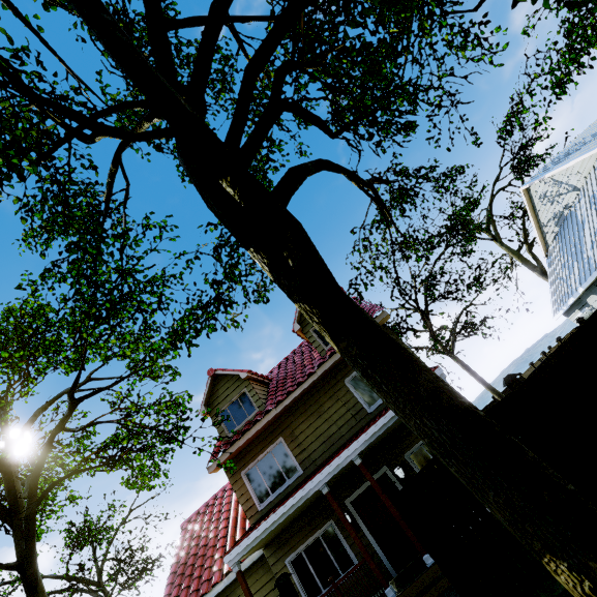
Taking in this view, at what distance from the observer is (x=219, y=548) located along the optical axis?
494 inches

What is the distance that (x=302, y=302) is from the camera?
12.3ft

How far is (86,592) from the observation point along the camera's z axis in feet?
79.0

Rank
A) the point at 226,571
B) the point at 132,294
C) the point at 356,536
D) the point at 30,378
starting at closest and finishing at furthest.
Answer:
the point at 356,536, the point at 132,294, the point at 226,571, the point at 30,378

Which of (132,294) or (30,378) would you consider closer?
(132,294)

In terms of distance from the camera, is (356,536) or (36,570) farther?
(36,570)

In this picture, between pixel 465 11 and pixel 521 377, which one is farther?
pixel 521 377

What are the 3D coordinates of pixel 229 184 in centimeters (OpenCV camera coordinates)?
(-74, -121, 356)

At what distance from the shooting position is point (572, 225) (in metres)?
18.1

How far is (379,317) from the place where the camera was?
1172cm

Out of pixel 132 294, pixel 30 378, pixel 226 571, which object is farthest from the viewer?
pixel 30 378

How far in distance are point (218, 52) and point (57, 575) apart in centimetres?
3291

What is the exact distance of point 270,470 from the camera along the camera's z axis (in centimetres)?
1174

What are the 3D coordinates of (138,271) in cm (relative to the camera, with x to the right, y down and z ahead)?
(-506, -84, 1063)

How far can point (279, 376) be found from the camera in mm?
14575

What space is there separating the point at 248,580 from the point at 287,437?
493cm

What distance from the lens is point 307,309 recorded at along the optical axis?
3.70 metres

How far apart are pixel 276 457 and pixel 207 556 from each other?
4.99m

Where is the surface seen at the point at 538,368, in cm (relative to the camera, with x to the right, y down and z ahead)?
(421, 124, 568)

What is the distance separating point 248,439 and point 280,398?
72.5 inches

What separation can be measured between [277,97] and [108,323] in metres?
8.75

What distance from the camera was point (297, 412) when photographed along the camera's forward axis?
12.1m

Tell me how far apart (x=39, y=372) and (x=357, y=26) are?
18.0 m
